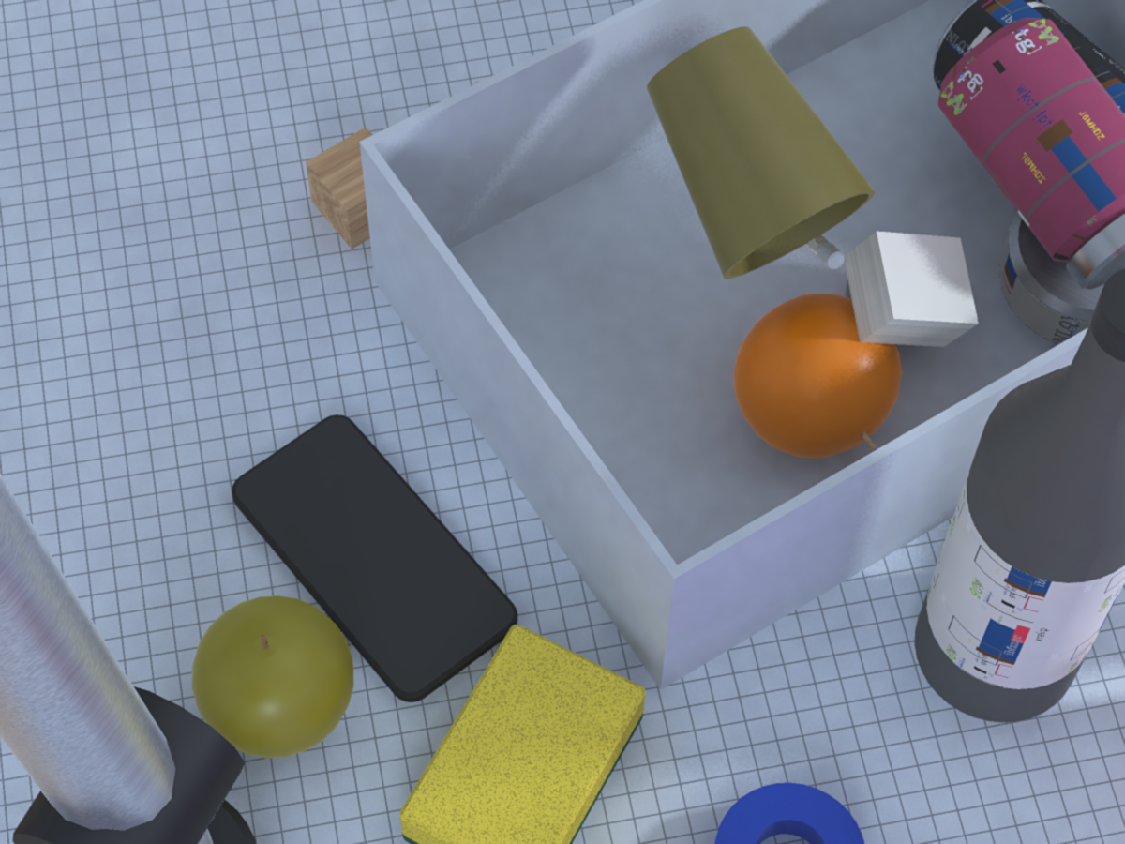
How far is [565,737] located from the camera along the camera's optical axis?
1034mm

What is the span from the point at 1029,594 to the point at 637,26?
34.6 centimetres

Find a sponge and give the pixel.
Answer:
(525,749)

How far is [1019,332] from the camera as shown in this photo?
1169 millimetres

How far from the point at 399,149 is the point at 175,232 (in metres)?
0.162

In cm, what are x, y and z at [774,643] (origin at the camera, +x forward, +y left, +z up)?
(109.0, -9.8, -10.3)

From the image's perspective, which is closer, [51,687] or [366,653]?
[51,687]

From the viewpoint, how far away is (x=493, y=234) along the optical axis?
1.194m

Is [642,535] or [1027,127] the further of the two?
[1027,127]

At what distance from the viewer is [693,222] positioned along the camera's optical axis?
3.932 ft

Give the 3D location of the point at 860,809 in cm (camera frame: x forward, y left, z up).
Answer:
(105.1, -13.3, -17.3)

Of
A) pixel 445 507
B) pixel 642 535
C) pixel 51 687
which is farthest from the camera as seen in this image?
pixel 445 507

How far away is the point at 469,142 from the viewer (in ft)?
3.679

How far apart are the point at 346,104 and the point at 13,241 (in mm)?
186

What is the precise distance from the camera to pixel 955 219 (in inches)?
47.29

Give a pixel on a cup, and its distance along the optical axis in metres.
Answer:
(752, 152), 1.035 metres

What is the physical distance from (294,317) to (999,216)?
1.187 ft

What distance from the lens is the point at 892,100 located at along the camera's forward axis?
123.7cm

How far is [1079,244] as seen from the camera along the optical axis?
1055 mm
